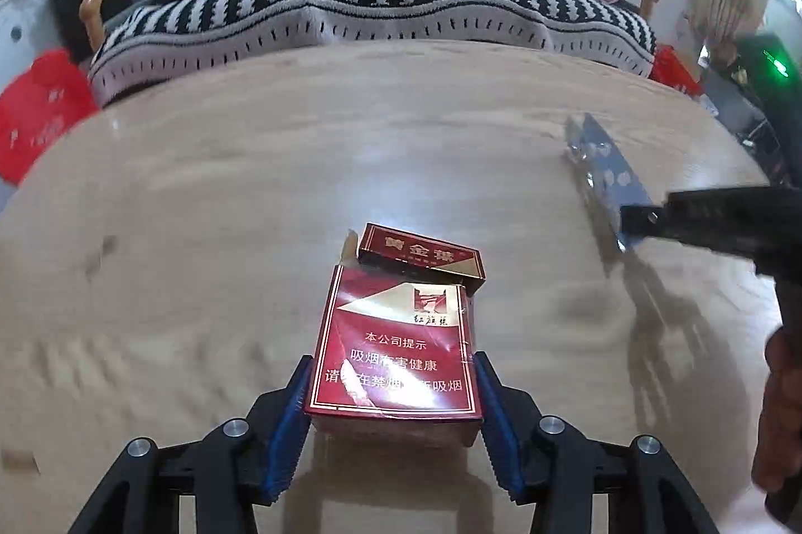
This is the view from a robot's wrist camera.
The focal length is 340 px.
[request] How about the red cigarette pack at (393, 360), does it exceed 100 mm across? Return a boolean.
[reply] False
[request] Find the depth of the red cigarette pack at (393, 360). Answer in mm. A rough figure will do.
[reply] 111 mm.
